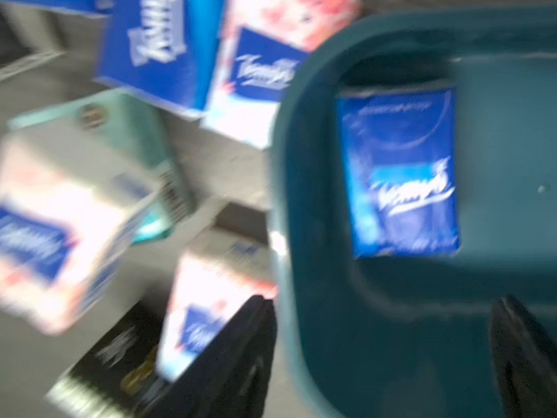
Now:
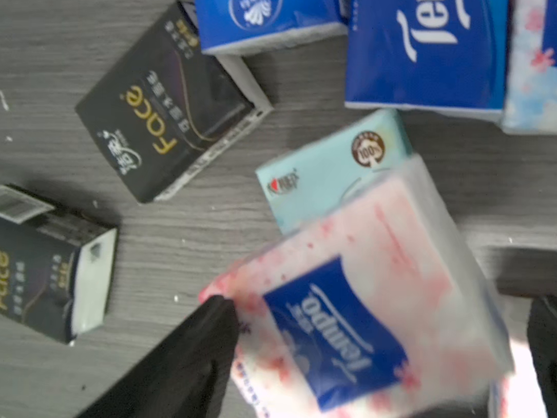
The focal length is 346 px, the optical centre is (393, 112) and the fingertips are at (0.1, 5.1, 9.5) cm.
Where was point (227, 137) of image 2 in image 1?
[11, 67]
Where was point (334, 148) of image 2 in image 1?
[70, 110]
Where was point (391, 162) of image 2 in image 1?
[107, 128]
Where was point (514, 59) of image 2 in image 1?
[213, 81]
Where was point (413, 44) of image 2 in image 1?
[136, 54]
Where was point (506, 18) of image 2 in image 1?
[212, 54]
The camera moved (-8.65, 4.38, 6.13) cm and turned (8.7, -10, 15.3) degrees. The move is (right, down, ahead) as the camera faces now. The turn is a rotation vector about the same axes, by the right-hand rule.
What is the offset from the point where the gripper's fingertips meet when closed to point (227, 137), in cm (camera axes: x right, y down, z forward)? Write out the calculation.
In image 1: (11, 67)
Lens distortion: small
With the camera's turn undone = (11, 67) rotated by (-8.7, 10, -15.3) degrees = (128, 203)
Disparity in x = 128 - 227 = -99 px
Pixels from centre = 128 - 393 = -265 px
Depth = (focal length · move right - pixels from centre · move ahead) / disparity = (346 · (-8.65) - (-265) · 6.13) / (-99) = (-2992.9 - (-1624.45)) / (-99) = -1368.45 / (-99) = 13.8 cm
Right of the camera = (x - centre x) · depth / focal length = (227 - 393) · 13.8 / 346 = -6.6 cm
Down from the camera = (y - centre y) · depth / focal length = (137 - 112) · 13.8 / 346 = 1.0 cm
Offset = (right, down, depth) - fingertips = (-6.6, 1.0, 13.8) - (0.1, 5.1, 9.5) = (-6.7, -4.1, 4.3) cm
Between the fingers? no
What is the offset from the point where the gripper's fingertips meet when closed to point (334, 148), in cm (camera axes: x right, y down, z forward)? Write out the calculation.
In image 1: (70, 110)
Lens distortion: small
With the camera's turn undone = (70, 110) rotated by (-8.7, 10, -15.3) degrees = (177, 229)
Disparity in x = 177 - 334 = -157 px
Pixels from centre = 177 - 393 = -216 px
Depth = (focal length · move right - pixels from centre · move ahead) / disparity = (346 · (-8.65) - (-216) · 6.13) / (-157) = (-2992.9 - (-1324.08)) / (-157) = -1668.82 / (-157) = 10.6 cm
Right of the camera = (x - centre x) · depth / focal length = (334 - 393) · 10.6 / 346 = -1.8 cm
Down from the camera = (y - centre y) · depth / focal length = (148 - 112) · 10.6 / 346 = 1.1 cm
Offset = (right, down, depth) - fingertips = (-1.8, 1.1, 10.6) - (0.1, 5.1, 9.5) = (-1.9, -4.0, 1.1) cm
Between the fingers? no
